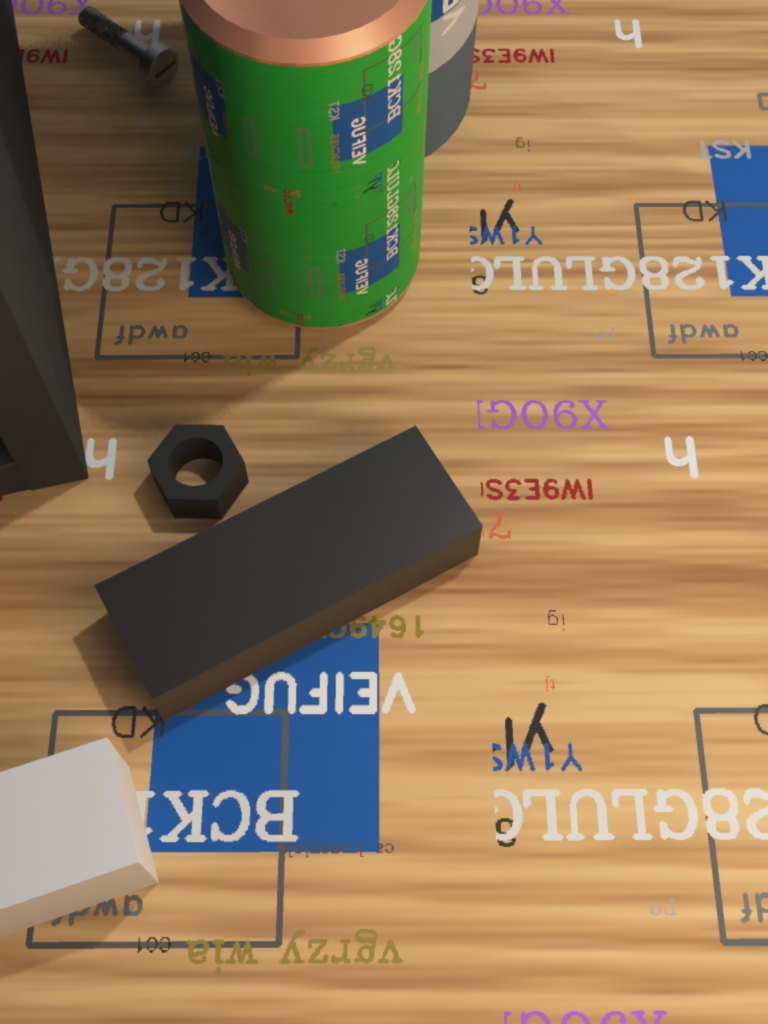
distance from camera to the spot at pixel (x=325, y=306), in centimeters? Roughly is fine. Answer in a sentence.
=> The camera is 39 centimeters from the spot at pixel (x=325, y=306).
Need to know the nearer one: the nut located at (x=187, y=450) or the bolt located at (x=148, y=57). Answer in a sentence.
=> The nut is closer.
Find out if the spot at pixel (x=181, y=709) is farther than 70 centimeters from the camera
True or false?
=> false
Please give distance of the bolt located at (x=148, y=57) from the nut located at (x=187, y=450). Use centimeters. Roughly is fine. Tell me briefly.
=> About 16 centimeters, straight-line.
So how far away from us is the block located at (x=289, y=570) in this picture, in centimeters? Roughly is fine. Answer in a sentence.
=> It's roughly 35 centimeters from the lens.
